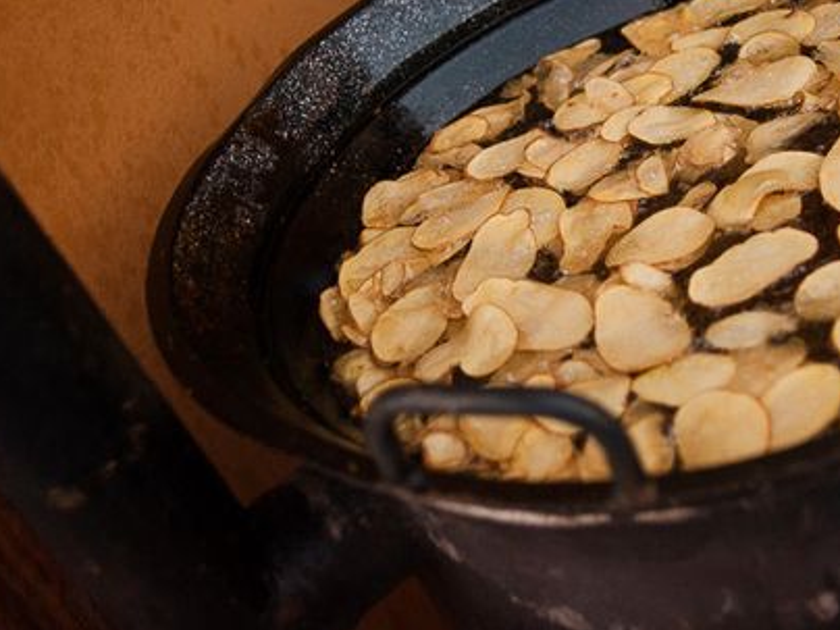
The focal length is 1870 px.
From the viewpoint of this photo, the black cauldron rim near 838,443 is 35.5 inches away.
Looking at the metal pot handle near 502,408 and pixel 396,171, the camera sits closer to the metal pot handle near 502,408.
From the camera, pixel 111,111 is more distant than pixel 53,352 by 12.0 inches.
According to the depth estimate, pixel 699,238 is 45.7 inches from the camera.
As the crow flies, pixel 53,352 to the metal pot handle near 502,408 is 11.1 inches.
